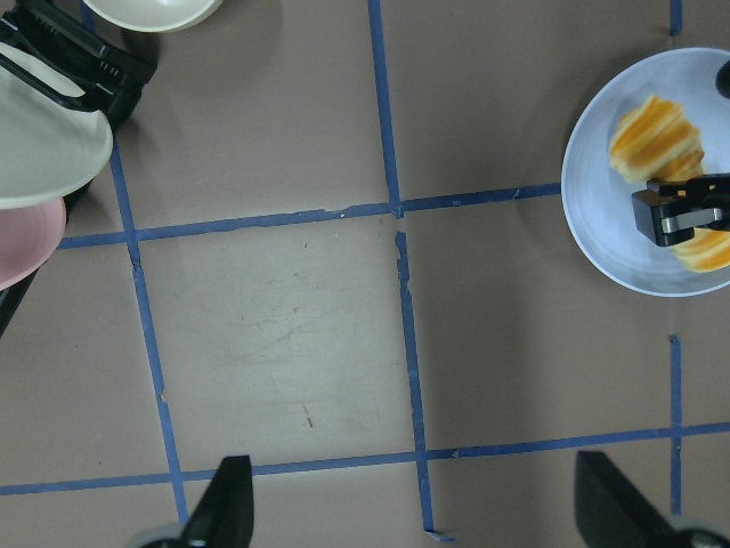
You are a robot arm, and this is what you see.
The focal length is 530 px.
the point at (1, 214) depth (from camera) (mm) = 419
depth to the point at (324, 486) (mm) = 523
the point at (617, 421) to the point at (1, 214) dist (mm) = 568
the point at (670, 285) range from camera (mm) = 456
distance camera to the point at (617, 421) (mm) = 501
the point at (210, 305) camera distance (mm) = 491
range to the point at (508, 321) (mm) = 486
